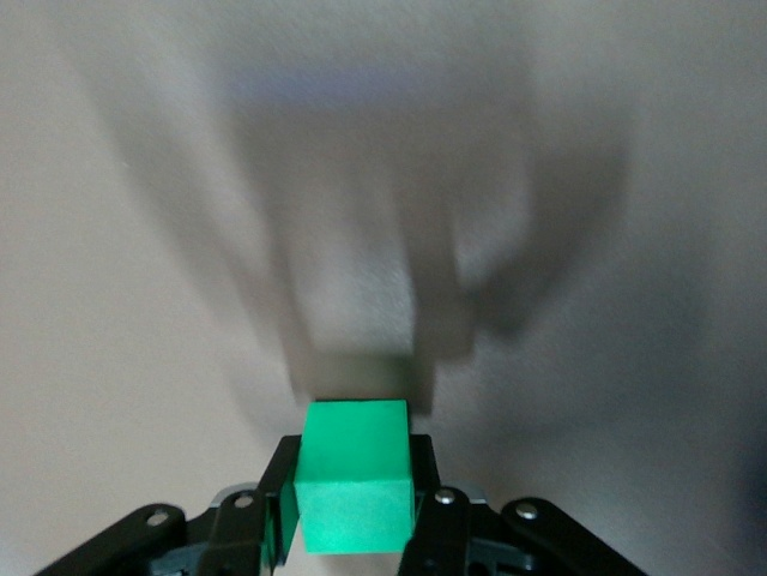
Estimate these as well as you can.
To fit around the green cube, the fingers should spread 3.4 centimetres.
